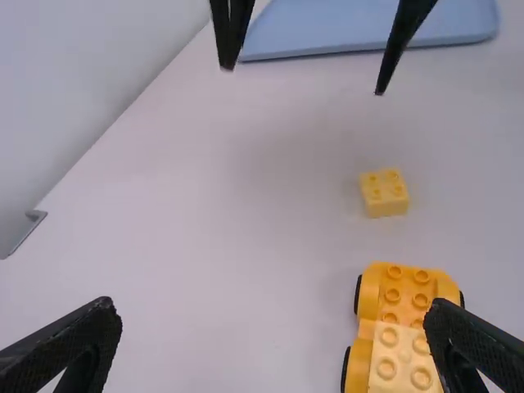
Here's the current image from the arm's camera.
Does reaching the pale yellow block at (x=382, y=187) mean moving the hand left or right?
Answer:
Right
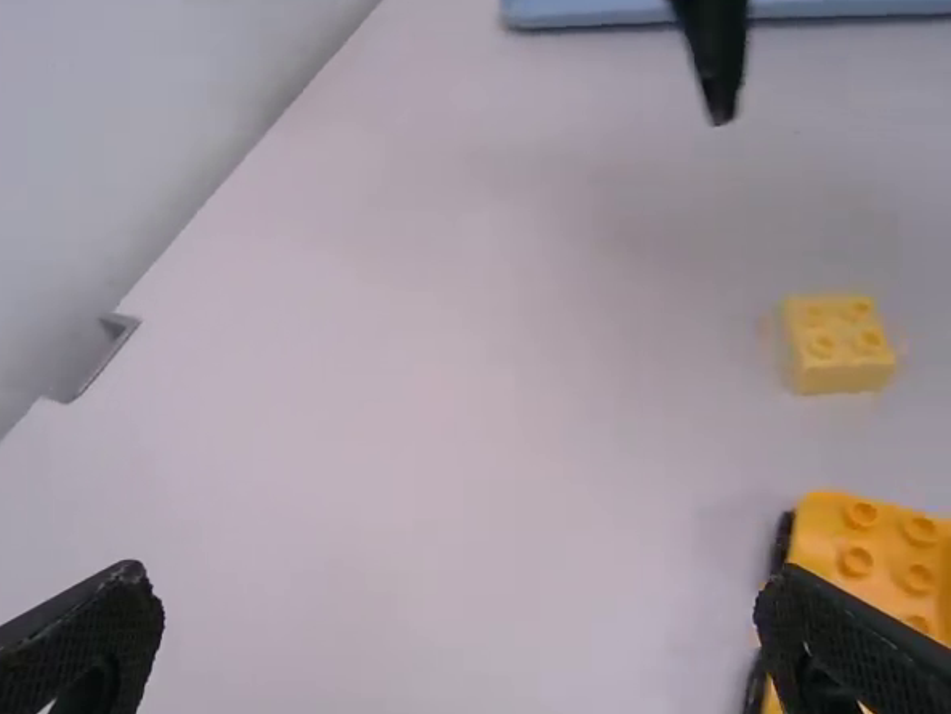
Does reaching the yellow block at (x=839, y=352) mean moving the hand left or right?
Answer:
Right
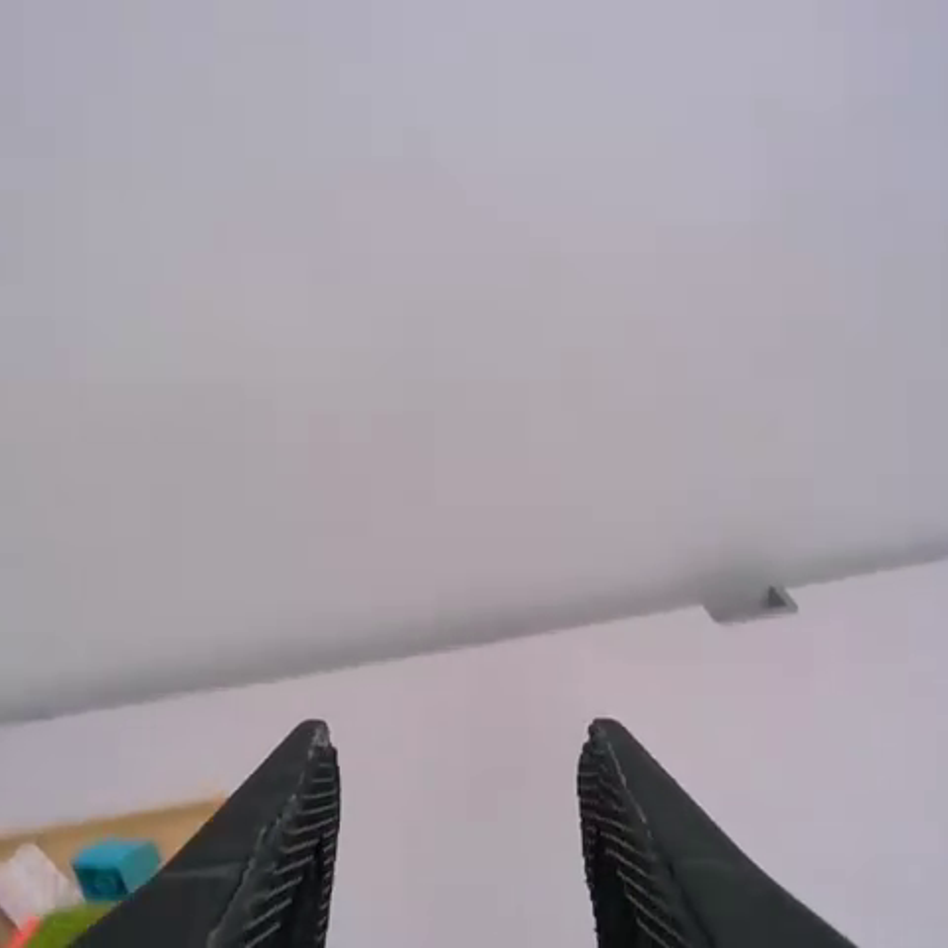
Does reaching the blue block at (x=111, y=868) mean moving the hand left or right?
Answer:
Left
